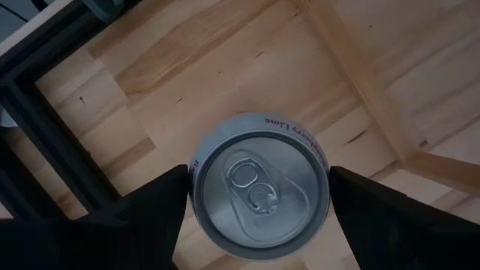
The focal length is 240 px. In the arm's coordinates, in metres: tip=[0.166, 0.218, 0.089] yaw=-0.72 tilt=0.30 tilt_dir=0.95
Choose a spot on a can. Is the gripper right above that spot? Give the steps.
Can: at (259, 168)
Spot straight below the gripper: (264, 179)
Gap right in the picture ≈ -0.002 m
Gap up in the picture ≈ 0.007 m
Picture right, in the arm's axes = (cos(yaw), sin(yaw)) = (cos(-0.72), sin(-0.72)) = (0.752, -0.659)
Picture up, in the arm's axes = (-sin(yaw), cos(yaw)) = (0.659, 0.752)
Move = gap right · picture right + gap up · picture up = -0.002 · (0.752, -0.659) + 0.007 · (0.659, 0.752) = (0.003, 0.007) m
Goal = tip + move = (0.166, 0.218) + (0.003, 0.007) = (0.169, 0.225) m
Distance to move = √(0.003² + 0.007²) = 0.008 m
Lined up (within 0.02 m)? 0.008 < 0.02, so yes
